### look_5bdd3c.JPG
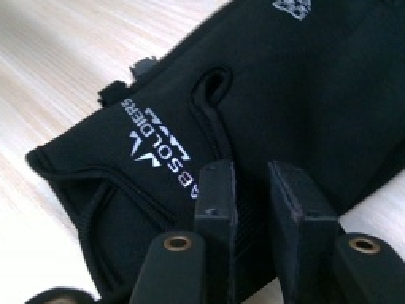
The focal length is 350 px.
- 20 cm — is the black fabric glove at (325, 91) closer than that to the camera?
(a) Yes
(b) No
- a
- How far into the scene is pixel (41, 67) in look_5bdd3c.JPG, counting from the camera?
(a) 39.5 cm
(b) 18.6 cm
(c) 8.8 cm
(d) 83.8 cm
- b
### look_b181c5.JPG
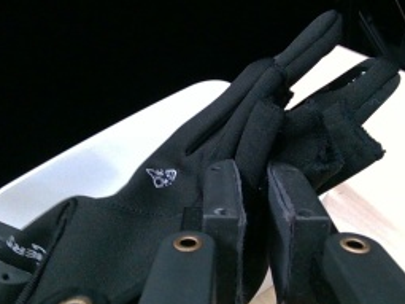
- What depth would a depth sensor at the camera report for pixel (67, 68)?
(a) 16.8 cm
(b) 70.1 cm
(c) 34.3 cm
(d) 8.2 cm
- b
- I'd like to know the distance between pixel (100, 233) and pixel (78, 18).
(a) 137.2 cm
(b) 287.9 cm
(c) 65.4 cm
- c
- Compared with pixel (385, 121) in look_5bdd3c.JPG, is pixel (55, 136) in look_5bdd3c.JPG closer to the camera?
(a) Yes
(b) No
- b
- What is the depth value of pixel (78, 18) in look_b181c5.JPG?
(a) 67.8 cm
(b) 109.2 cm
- a
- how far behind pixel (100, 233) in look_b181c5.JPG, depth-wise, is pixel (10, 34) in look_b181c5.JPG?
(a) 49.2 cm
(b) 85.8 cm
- a
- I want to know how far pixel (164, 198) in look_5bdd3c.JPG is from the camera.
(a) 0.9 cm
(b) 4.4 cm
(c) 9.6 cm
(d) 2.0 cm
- c
